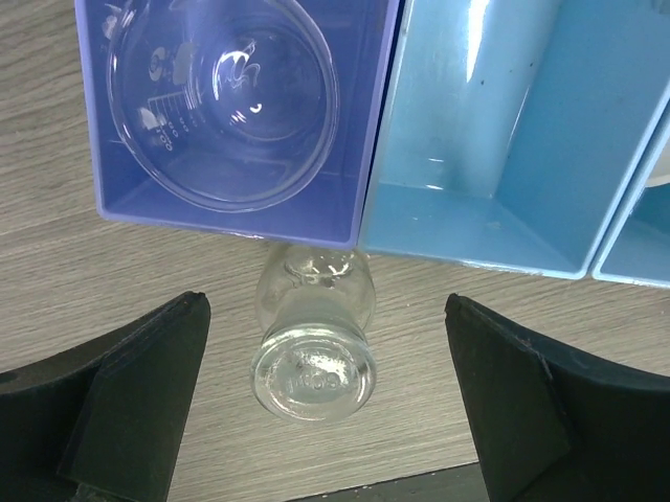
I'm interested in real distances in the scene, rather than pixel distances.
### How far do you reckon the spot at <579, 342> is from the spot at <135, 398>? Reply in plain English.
~23.3 centimeters

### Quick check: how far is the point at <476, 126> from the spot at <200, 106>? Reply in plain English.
The distance is about 11.4 centimeters.

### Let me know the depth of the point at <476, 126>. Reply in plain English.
It's about 17.5 centimeters away.

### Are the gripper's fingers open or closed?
The gripper's fingers are open.

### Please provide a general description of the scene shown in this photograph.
The photograph looks down on a grey, wood-effect surface holding several open-topped containers in shades of blue and a clear vessel with a round, flared top. A transparent beaker occupies one of the containers. Two dark gripper fingers extend into view from the lower left and lower right, on either side of the clear vessel.

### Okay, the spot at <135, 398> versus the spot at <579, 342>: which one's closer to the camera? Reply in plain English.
Should be the spot at <135, 398>.

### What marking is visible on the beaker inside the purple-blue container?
The beaker bears a white printed scale with graduation lines and numbers.

